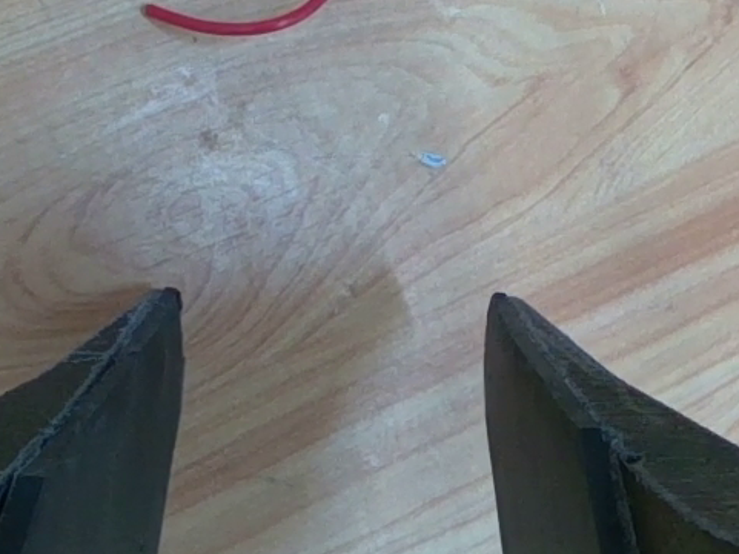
Q: What's the difference between how far the spot at pixel <189, 108> is and how far the spot at pixel <71, 453> is from the camera? Measure in metres.
A: 0.063 m
Q: Kindly provide the distance between the spot at pixel <235, 111> and the spot at pixel <177, 361>. Measure in metres.
A: 0.041 m
Q: how far away is the spot at pixel <543, 160> from the camera in this shot
Measure in metres.
A: 0.180 m
Q: So how far away from us is the spot at pixel <166, 250> in this picture? Measure in metres.
A: 0.153 m
Q: I need to know which of the spot at pixel <177, 361> and the spot at pixel <392, 6> is farther from the camera.
A: The spot at pixel <392, 6>
Q: In this image, is the spot at pixel <235, 111> over 0.3 m away from the camera? Return a boolean.
A: False
Q: Estimate, in the real 3D scene, the distance from the spot at pixel <71, 453> to the spot at pixel <543, 160>. Measure in metres.
A: 0.114 m
